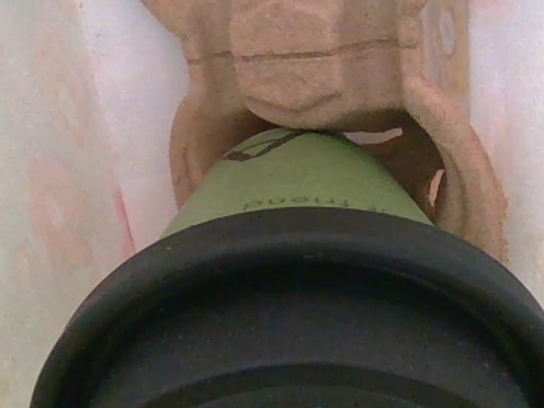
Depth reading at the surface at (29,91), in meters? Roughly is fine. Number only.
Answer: 0.20
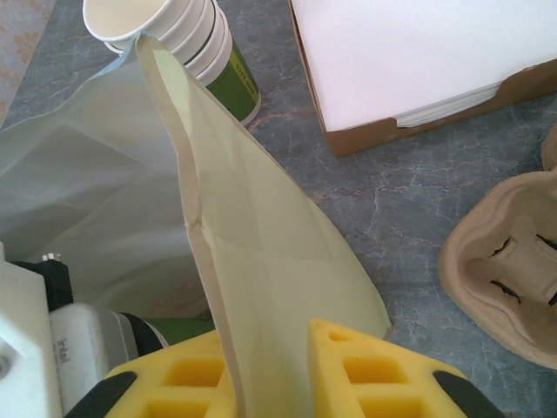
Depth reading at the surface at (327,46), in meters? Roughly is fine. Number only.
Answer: 0.32
